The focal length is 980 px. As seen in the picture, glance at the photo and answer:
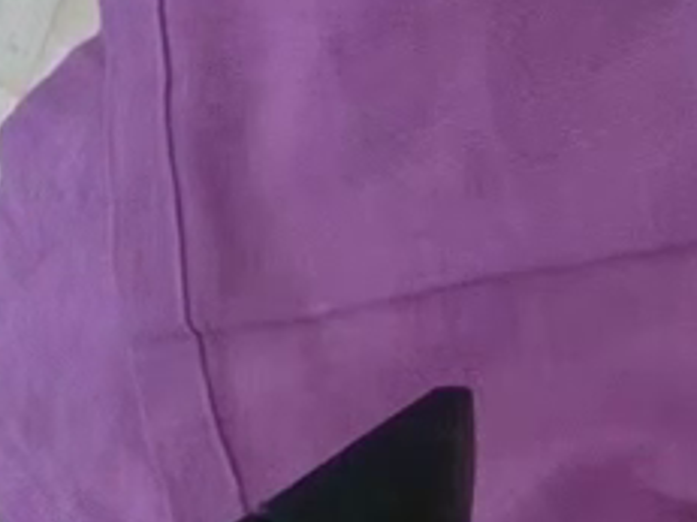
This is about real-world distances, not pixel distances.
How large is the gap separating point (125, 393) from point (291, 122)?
0.061m

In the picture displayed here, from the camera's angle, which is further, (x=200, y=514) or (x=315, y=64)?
(x=200, y=514)

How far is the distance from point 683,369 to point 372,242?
5.8 cm

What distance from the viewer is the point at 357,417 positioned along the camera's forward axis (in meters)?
0.180

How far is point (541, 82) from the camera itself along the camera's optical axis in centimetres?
15.4

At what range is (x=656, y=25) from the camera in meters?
0.145

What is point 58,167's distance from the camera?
0.209 meters

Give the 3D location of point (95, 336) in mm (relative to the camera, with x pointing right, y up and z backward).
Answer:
(-46, -14, -201)

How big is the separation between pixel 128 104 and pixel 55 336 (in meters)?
0.049

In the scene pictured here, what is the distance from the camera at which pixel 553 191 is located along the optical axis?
0.158m

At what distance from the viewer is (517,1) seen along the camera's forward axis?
0.152 metres

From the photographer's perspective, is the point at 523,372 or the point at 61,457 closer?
the point at 523,372

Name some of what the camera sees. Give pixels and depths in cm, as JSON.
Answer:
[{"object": "magenta cloth", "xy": [463, 170], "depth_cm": 16.4}]

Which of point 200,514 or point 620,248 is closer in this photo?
point 620,248

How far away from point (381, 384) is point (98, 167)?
2.72 inches

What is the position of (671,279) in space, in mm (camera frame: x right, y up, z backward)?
(52, -3, -152)

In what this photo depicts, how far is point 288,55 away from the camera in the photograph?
0.176m

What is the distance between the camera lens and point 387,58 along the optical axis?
0.164 meters
